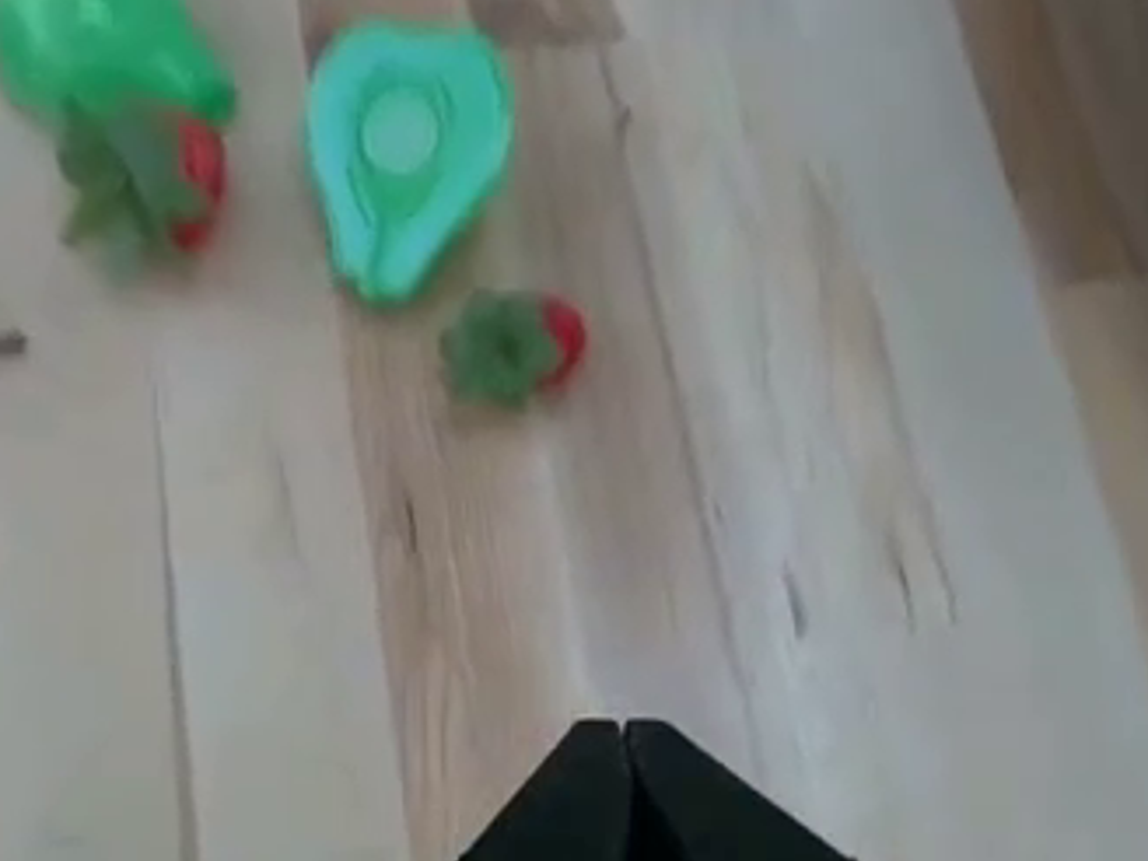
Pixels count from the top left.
Prompt: Cropping away the lower part of the picture bit by bit, which of the small red strawberry at x=509, y=344 or the green fruit at x=99, y=47 is the last to remain?
Response: the green fruit

Prompt: Is the list [the small red strawberry at x=509, y=344, the green fruit at x=99, y=47] already sorted by image x from largest to smallest, with x growing rightward?
Response: yes

Prompt: If a pan meant to centre the green fruit at x=99, y=47 went the right way but far too far, which edge of the view would the green fruit at x=99, y=47 drift toward, right or left?
Response: right

